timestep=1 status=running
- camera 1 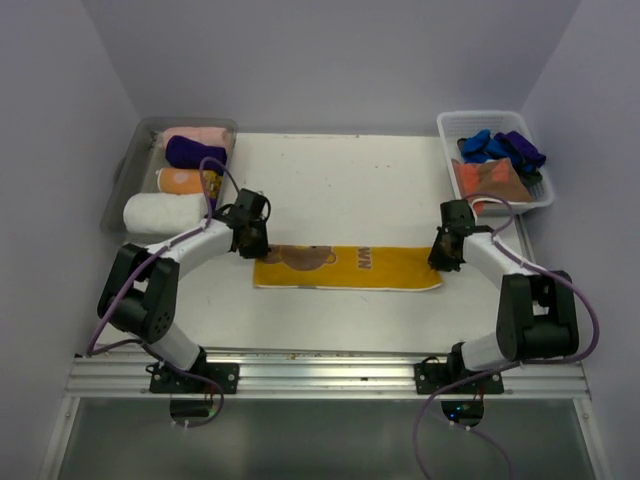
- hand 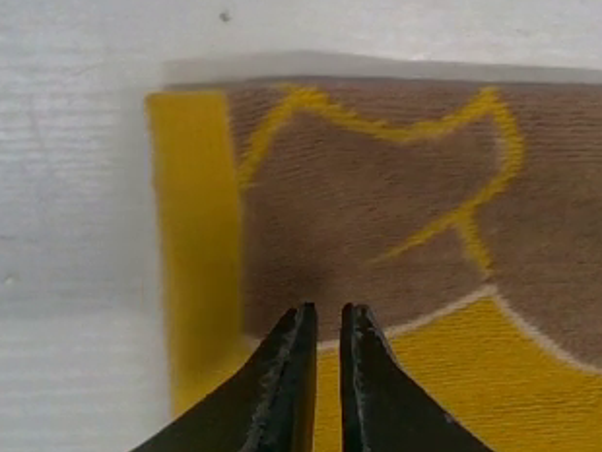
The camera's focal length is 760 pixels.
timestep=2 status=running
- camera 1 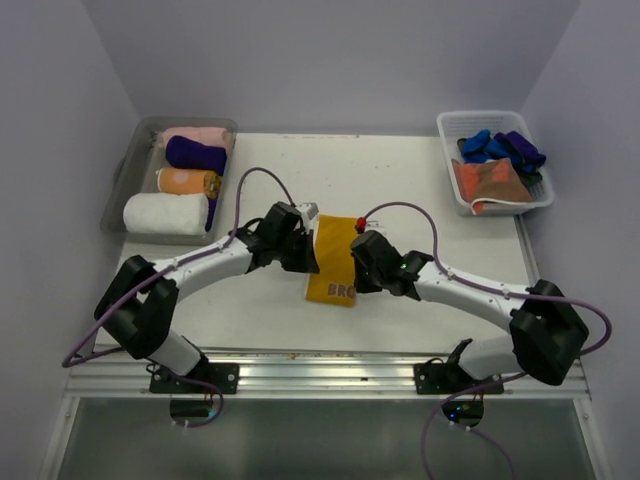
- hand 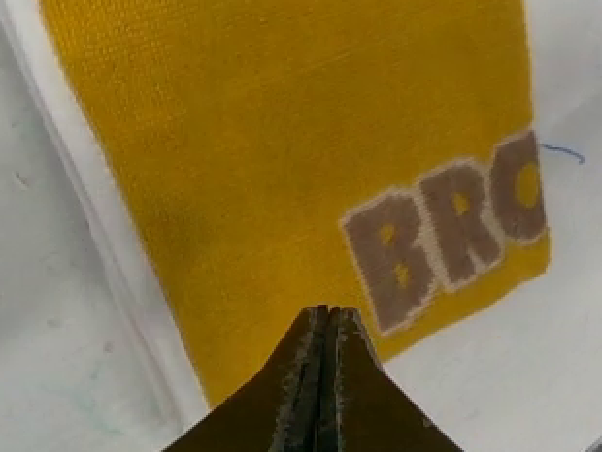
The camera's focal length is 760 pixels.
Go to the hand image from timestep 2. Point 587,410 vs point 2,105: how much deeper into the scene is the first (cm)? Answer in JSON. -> {"estimate_cm": 12.9}
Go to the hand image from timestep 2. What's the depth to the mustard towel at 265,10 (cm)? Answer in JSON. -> {"estimate_cm": 18.4}
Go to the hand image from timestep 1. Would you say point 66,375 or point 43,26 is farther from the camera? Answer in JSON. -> {"estimate": "point 66,375"}
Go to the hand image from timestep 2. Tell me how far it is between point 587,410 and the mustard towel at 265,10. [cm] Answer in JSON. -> {"estimate_cm": 21.4}
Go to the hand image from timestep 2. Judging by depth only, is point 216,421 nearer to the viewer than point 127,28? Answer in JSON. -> {"estimate": true}
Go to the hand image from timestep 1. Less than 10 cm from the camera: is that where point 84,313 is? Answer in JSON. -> {"estimate": false}
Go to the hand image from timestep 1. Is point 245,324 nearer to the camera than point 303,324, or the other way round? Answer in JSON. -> {"estimate": "point 303,324"}
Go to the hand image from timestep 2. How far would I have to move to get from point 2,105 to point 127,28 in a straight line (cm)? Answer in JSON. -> {"estimate_cm": 3.2}
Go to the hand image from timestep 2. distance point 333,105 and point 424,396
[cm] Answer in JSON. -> {"estimate_cm": 11.3}
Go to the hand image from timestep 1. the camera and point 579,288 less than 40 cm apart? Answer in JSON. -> {"estimate": true}
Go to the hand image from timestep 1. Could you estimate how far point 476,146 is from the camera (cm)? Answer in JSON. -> {"estimate_cm": 16.2}
